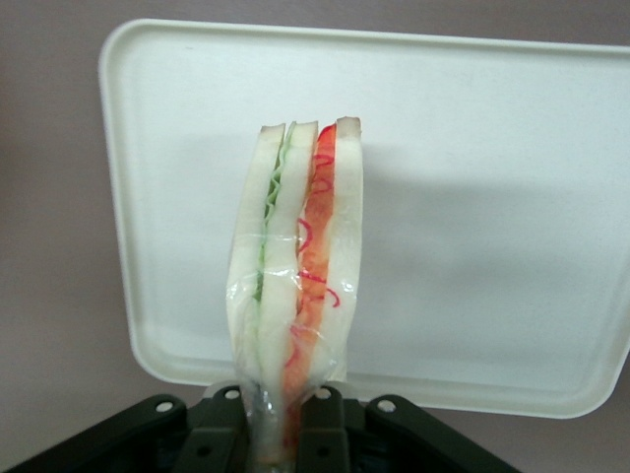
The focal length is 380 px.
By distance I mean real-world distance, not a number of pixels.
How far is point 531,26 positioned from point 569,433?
1.033ft

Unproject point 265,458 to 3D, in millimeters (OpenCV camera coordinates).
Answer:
(-16, 64, 112)

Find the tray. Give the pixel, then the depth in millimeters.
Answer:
(472, 197), 259 millimeters

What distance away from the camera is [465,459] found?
0.09m

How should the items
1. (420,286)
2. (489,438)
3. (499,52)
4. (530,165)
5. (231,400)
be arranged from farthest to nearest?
(489,438)
(420,286)
(530,165)
(499,52)
(231,400)

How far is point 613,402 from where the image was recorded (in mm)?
306

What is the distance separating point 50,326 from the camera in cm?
32.0

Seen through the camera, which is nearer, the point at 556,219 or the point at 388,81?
the point at 388,81

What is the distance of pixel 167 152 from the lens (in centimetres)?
26.4

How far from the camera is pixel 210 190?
0.27 metres

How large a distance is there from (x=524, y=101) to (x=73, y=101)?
11.67 inches

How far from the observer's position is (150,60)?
0.802ft

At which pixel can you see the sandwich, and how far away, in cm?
[295,276], 13.4 cm

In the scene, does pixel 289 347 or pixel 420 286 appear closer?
pixel 289 347

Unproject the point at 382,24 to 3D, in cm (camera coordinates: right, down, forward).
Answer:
(3.9, -13.1, 22.9)

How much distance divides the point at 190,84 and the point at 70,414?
1.041 ft

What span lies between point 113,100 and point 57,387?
26.2 centimetres

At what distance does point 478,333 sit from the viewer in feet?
0.96

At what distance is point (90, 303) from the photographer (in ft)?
1.02
